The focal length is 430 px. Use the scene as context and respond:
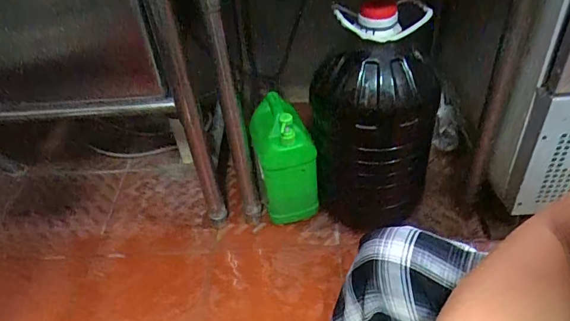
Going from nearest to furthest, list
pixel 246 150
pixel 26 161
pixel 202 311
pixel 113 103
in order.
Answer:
1. pixel 113 103
2. pixel 202 311
3. pixel 246 150
4. pixel 26 161

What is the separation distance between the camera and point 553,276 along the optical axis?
33.8cm

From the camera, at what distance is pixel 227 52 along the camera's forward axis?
2.310 feet

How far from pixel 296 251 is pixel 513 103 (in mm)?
547

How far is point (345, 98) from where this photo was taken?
0.865m

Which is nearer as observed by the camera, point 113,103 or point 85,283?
point 113,103

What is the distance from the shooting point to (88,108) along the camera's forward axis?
2.660ft

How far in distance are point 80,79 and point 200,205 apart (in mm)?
452

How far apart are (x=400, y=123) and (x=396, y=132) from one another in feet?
0.125

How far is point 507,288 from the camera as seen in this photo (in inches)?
13.58

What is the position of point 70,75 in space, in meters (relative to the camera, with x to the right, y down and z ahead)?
(-0.383, -0.152, 0.766)

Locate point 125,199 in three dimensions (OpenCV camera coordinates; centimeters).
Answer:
(-42.8, 10.4, 115.2)

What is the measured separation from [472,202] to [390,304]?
65.7cm

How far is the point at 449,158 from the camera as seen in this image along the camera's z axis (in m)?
1.081

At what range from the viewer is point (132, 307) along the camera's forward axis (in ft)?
3.122

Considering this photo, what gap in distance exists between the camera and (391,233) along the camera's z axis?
0.455 meters

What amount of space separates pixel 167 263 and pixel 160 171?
0.944 ft

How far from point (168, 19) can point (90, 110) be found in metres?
0.311

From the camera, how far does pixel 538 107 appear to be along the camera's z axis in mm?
742

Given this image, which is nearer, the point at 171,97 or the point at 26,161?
the point at 171,97

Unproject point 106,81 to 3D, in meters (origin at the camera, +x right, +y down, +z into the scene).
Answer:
(-0.340, -0.151, 0.817)

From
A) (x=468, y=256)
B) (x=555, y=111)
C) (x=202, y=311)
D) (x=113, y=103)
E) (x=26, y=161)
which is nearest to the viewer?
(x=468, y=256)

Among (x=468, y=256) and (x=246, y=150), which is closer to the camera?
(x=468, y=256)
